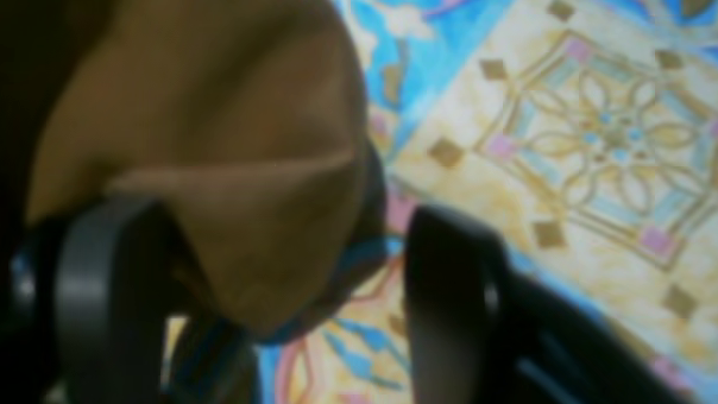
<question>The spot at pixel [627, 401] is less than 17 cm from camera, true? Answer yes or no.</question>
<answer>Yes.</answer>
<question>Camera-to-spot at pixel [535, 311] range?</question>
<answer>8.5 cm.</answer>
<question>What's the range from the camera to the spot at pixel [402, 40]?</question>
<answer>19.5 cm.</answer>
